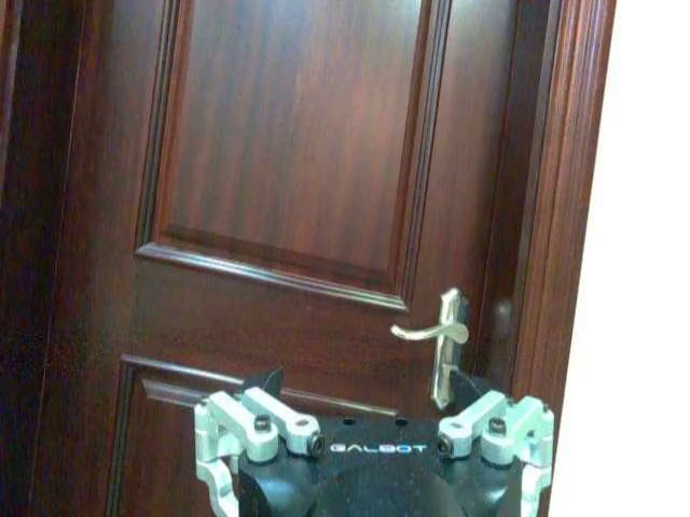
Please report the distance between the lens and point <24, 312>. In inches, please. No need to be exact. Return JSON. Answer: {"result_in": 20}
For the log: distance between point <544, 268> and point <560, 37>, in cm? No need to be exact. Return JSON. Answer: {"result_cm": 24}
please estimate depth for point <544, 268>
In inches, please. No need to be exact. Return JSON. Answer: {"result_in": 18}
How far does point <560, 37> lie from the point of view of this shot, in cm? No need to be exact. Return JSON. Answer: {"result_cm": 47}
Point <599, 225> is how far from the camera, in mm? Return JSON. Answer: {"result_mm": 480}
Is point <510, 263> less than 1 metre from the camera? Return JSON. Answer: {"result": true}
